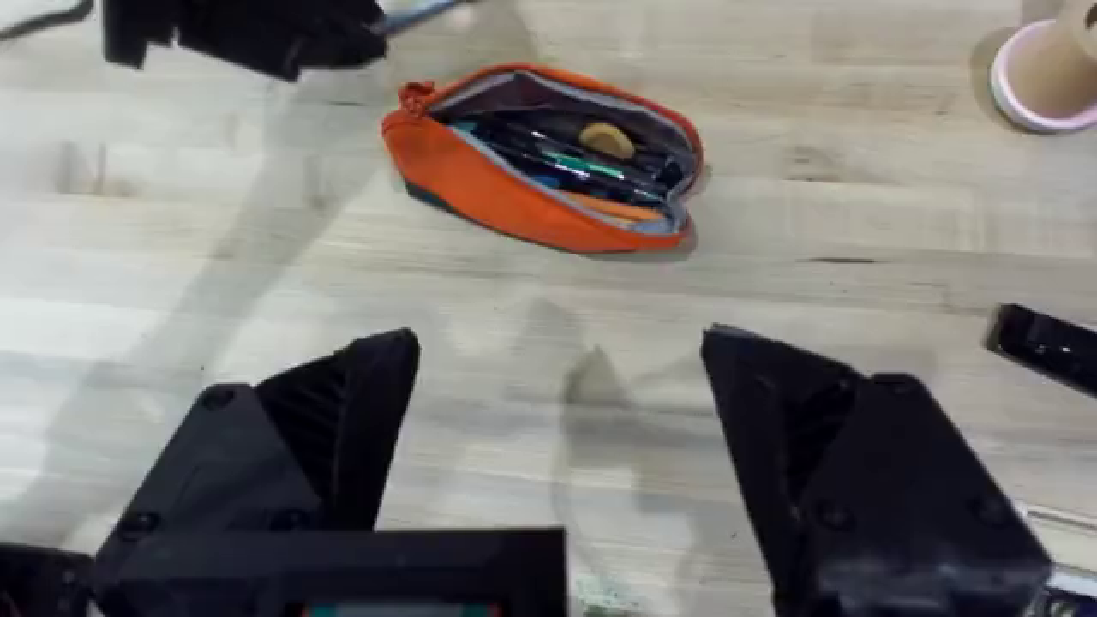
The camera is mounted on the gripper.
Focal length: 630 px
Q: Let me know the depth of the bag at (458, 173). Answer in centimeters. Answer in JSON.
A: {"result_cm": 43.1}
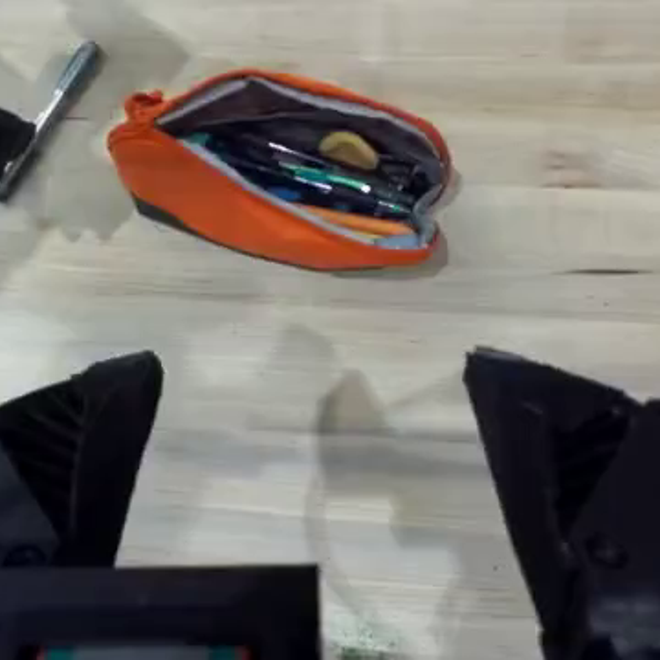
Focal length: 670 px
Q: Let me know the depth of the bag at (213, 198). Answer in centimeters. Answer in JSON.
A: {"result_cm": 42.9}
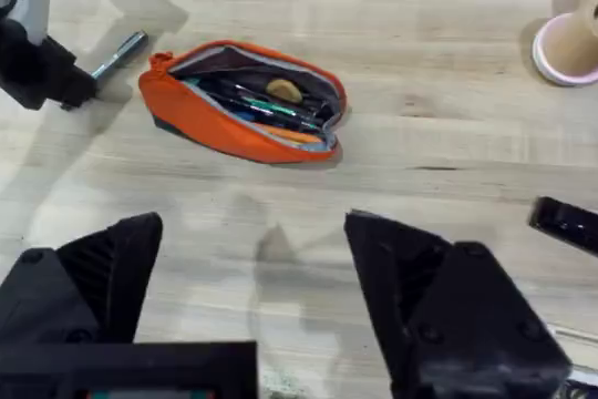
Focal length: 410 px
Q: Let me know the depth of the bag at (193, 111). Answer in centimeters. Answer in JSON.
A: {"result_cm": 42.7}
